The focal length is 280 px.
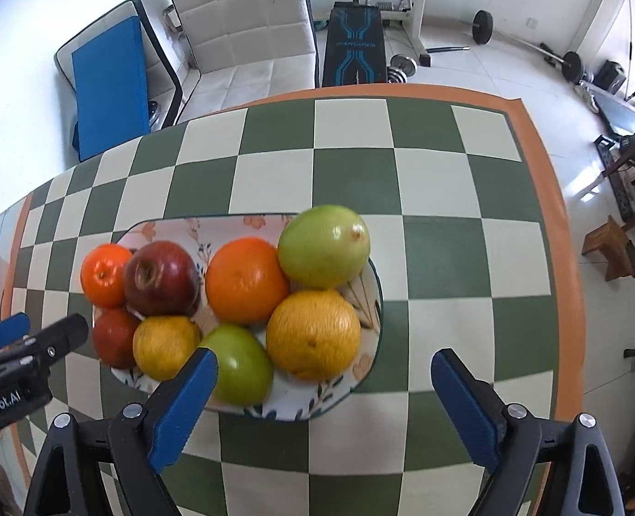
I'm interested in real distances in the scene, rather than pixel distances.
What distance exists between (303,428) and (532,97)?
2.00 m

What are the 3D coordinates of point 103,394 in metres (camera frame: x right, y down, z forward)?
(-0.241, 0.147, 0.221)

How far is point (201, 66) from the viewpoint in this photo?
29.06 inches

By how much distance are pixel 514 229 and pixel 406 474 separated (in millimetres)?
247

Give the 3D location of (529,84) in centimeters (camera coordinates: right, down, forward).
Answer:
(137.2, -116.9, 119.6)

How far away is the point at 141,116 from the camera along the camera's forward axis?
647 mm

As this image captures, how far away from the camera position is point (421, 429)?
0.622ft

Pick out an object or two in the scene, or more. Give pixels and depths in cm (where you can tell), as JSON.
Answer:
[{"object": "red apple", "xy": [159, 277], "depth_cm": 18.4}, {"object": "floral plate", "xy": [159, 232], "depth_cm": 23.9}, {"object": "weight bench", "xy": [354, 43], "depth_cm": 109.2}, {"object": "big green apple", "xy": [322, 246], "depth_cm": 16.7}, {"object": "wooden stool", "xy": [612, 254]}]

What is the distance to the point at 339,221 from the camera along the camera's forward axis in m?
0.17

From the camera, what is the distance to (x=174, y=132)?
302 mm

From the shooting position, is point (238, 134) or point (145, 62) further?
point (145, 62)

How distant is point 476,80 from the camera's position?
3.960 feet

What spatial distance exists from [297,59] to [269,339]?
881mm

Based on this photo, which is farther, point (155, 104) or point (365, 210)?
point (155, 104)

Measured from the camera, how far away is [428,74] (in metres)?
1.23

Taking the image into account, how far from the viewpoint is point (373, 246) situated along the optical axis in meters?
0.24

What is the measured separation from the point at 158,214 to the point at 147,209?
2.1cm
